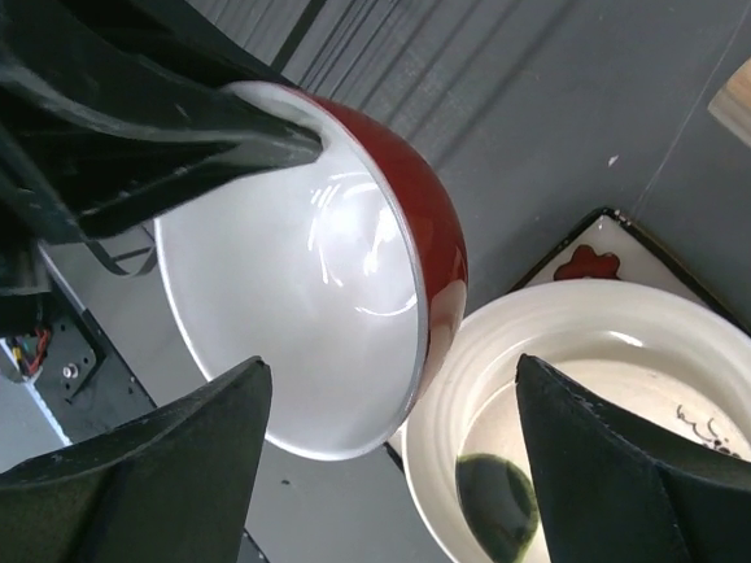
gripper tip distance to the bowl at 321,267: 7.0 centimeters
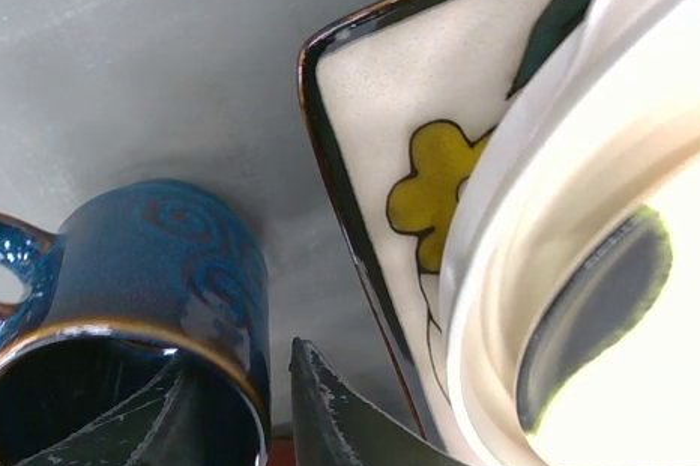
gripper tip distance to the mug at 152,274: 3.7 centimeters
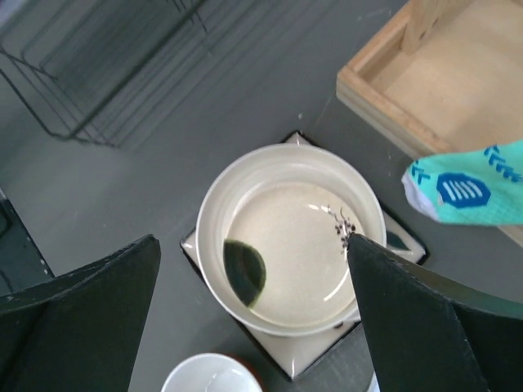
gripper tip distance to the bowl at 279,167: 21.0 centimeters
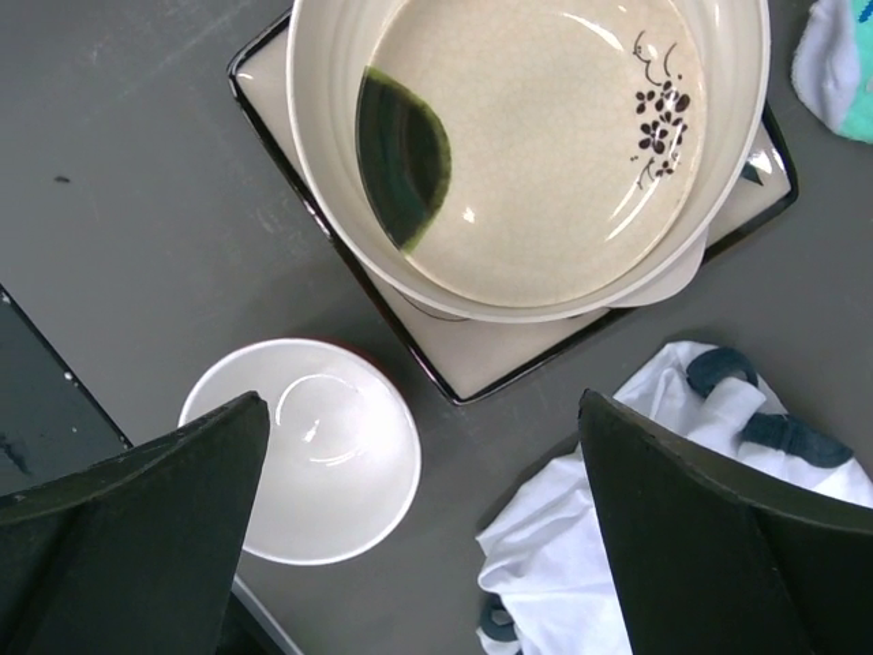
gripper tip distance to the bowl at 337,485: 17.3 centimeters
